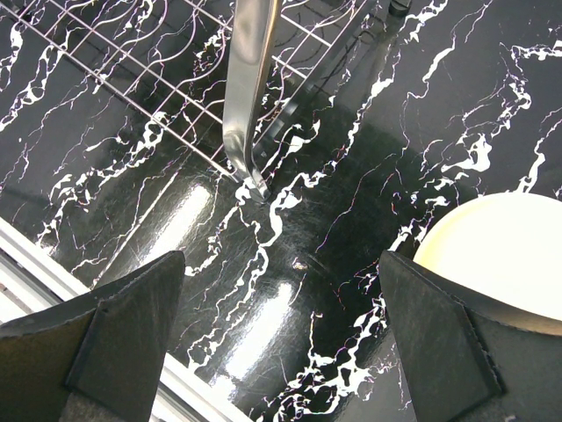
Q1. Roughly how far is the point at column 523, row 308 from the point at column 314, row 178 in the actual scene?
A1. 237 mm

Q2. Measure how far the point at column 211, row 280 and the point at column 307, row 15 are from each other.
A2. 314 mm

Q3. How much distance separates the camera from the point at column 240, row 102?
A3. 189 mm

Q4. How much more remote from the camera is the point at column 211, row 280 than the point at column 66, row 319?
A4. 280 mm

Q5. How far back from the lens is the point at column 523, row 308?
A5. 325 mm

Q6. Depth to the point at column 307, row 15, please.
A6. 388 mm

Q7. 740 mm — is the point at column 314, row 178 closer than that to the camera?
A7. yes

